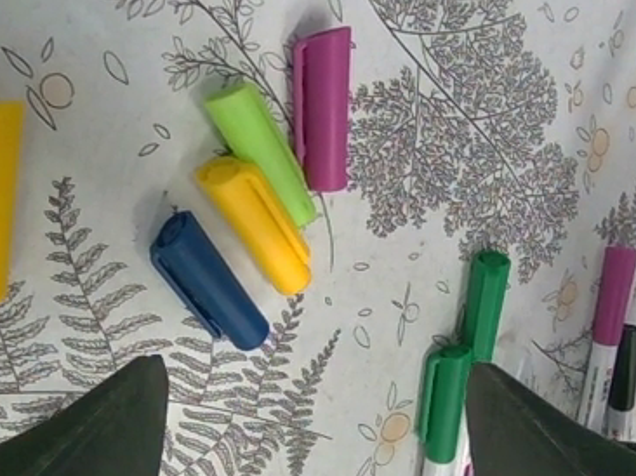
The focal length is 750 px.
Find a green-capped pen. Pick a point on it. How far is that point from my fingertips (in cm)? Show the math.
Where the fingertips would meet: at (321, 377), depth ≈ 14.9 cm
Green-capped pen: at (238, 113), depth ≈ 17.4 cm
Ahead = object depth - fingertip depth = 17.4 - 14.9 = 2.5 cm
Right of the fingertips ≈ -2.0 cm
Down from the fingertips ≈ -5.8 cm
Total distance = √(ahead² + right² + down²) = √(2.5² + (-2.0)² + (-5.8)²) = 6.6 cm
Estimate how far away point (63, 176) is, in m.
0.165
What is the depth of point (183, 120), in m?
0.178
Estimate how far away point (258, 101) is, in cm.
17.7
